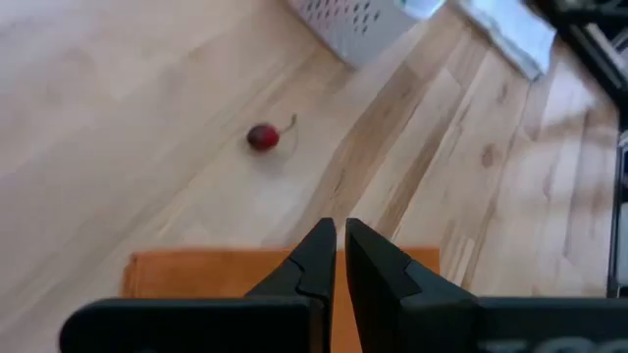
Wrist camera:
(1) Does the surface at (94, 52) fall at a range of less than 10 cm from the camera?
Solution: No
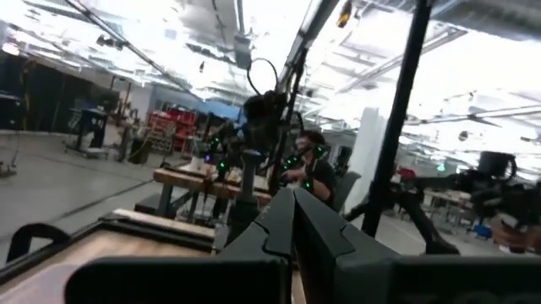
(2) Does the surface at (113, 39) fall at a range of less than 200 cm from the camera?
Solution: No
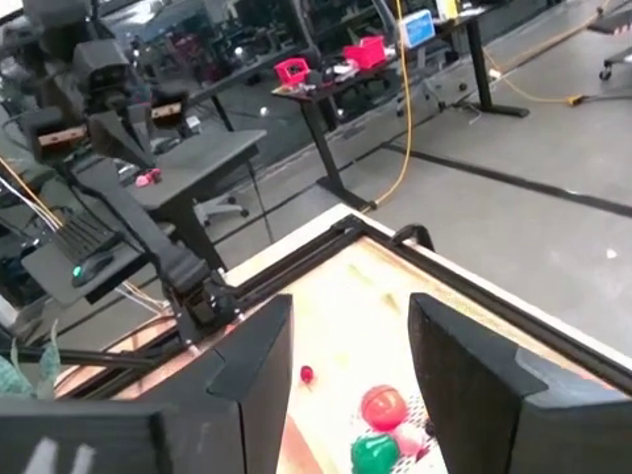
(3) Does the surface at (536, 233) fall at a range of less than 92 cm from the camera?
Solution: No
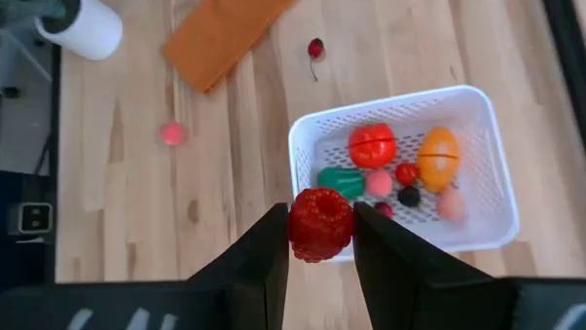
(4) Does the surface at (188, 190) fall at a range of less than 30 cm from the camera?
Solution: No
